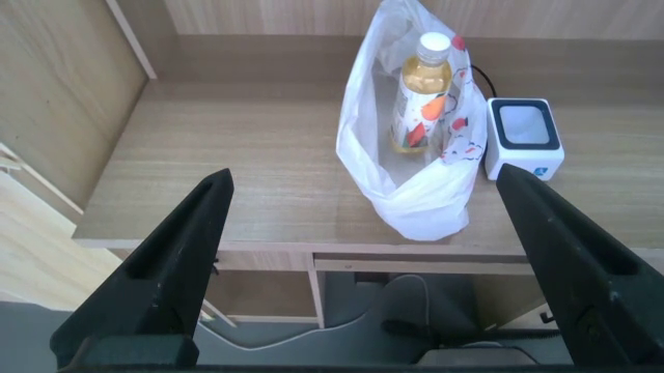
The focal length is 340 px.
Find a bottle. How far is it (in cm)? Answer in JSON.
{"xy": [425, 79], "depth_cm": 42.1}
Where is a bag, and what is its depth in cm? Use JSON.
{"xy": [418, 188], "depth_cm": 38.3}
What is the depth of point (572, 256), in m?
0.088
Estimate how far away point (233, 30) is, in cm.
69.5
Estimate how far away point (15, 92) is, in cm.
39.2
